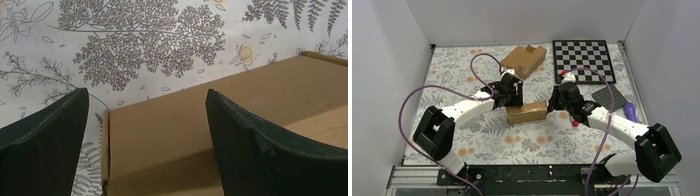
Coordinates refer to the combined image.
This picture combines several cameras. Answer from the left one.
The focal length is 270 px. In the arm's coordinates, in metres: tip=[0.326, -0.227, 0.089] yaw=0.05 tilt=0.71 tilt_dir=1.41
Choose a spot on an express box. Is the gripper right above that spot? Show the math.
Express box: at (210, 150)
Going straight down, the gripper lands at: (133, 70)
Error right in the image ≈ 0.029 m
Error up in the image ≈ -0.023 m
Image right, in the arm's axes = (cos(yaw), sin(yaw)) = (cos(0.05), sin(0.05)) = (0.999, 0.050)
Image up, in the arm's axes = (-sin(yaw), cos(yaw)) = (-0.050, 0.999)
Move = error right · image right + error up · image up = 0.029 · (0.999, 0.050) + (-0.023) · (-0.050, 0.999) = (0.030, -0.022) m
Goal = tip + move = (0.326, -0.227) + (0.030, -0.022) = (0.356, -0.249) m
Distance to move = √(0.030² + (-0.022)²) = 0.037 m
Lined up (within 0.02 m)? 0.037 ≥ 0.02, so no
